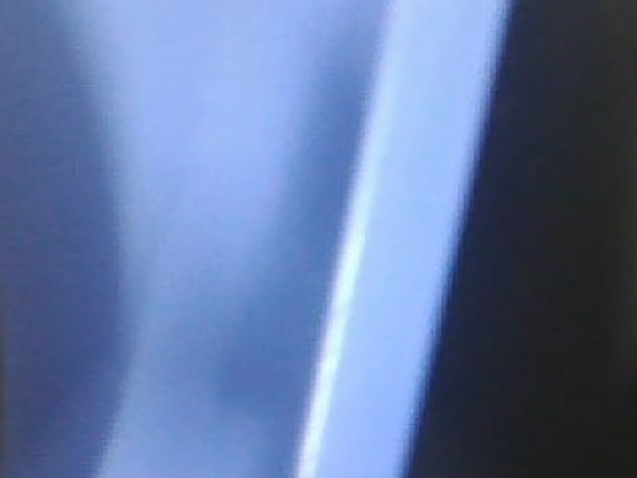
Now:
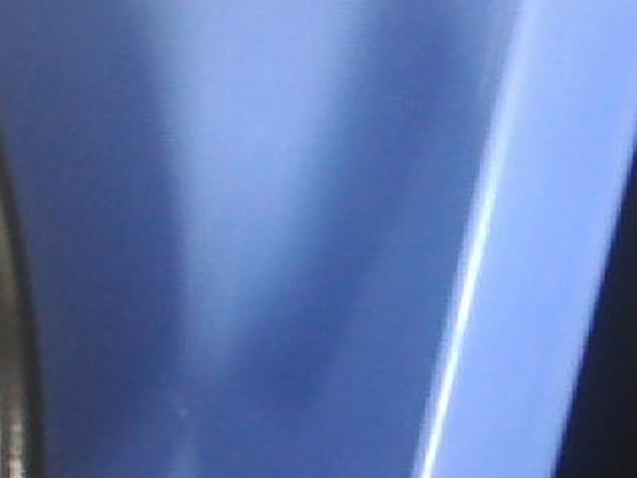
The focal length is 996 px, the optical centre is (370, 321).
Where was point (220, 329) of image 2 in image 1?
[147, 320]
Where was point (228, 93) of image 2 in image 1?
[155, 124]
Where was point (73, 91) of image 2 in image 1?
[24, 121]
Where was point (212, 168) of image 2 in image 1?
[141, 185]
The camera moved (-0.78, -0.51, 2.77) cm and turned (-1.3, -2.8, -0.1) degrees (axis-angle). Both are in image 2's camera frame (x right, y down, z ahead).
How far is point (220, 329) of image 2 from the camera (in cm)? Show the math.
Same point in image 1: (147, 320)
Lens distortion: small
Without the rotation = (147, 320) rotated by (1.3, 2.8, 0.1) degrees = (198, 297)
Shift in y = 297 - 329 = -32 px
Pixels from centre = 297 - 321 = -24 px
Depth = (focal length * move down - pixels from centre * move ahead) / shift = (996 * (-0.51) - (-24) * 2.77) / (-32) = (-507.96 - (-66.48)) / (-32) = -441.48 / (-32) = 13.8 cm
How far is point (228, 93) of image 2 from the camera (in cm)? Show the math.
Same point in image 1: (155, 124)
Lens distortion: small
Without the rotation = (155, 124) rotated by (1.3, 2.8, 0.1) degrees = (205, 102)
Shift in x = 205 - 228 = -23 px
Pixels from centre = 205 - 370 = -165 px
Depth = (focal length * move right - pixels from centre * move ahead) / shift = (996 * (-0.78) - (-165) * 2.77) / (-23) = (-776.88 - (-457.05)) / (-23) = -319.83 / (-23) = 13.9 cm
